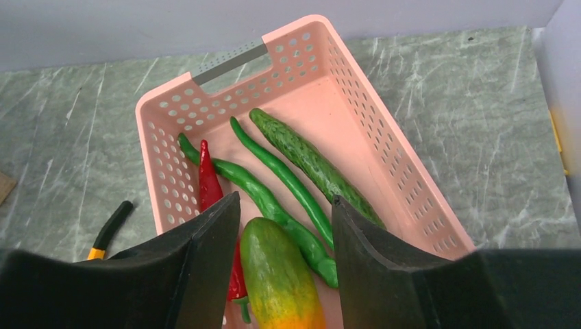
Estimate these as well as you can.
[request] Please say whether the basket at (404, 164) lies to the right of the robot's hand.
[reply] Yes
[request] quick check: the red chilli at (207, 181) left or right of the tool tip
[reply] Left
[request] teleop check: sideways distance from claw to the orange-green mango at (280, 277)? Measure in m.
[reply] 0.006 meters left
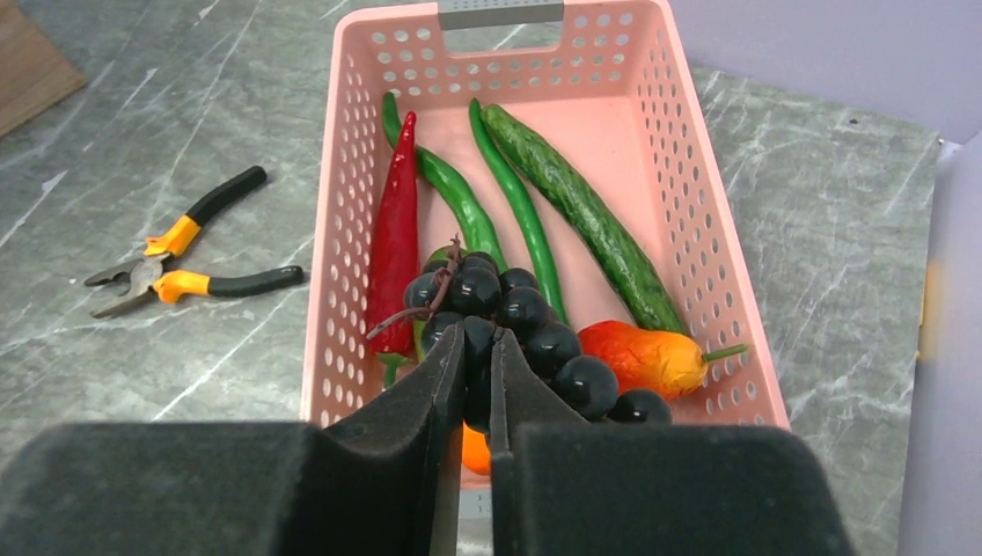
[request] Please say whether the orange mango at (643, 358) lies to the right of the robot's hand.
[reply] Yes
[request] quick check: the pink basket at (683, 174) left or right of the tool tip
[reply] Right
[request] teleop check: sideways distance from claw to the red pepper at (396, 232)? Measure in m.
[reply] 0.059 meters left
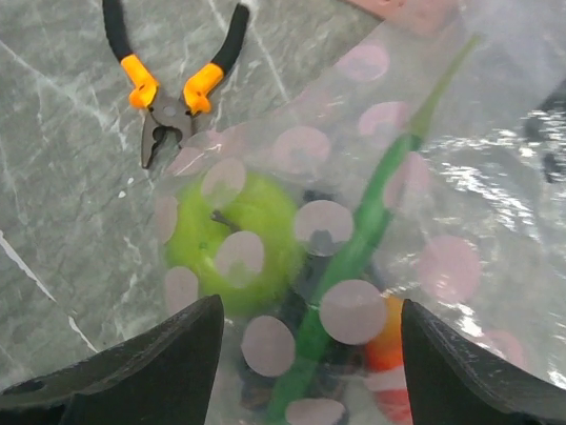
[request] Please say whether the green apple at (227, 237) lies to the right of the robot's hand.
[reply] No
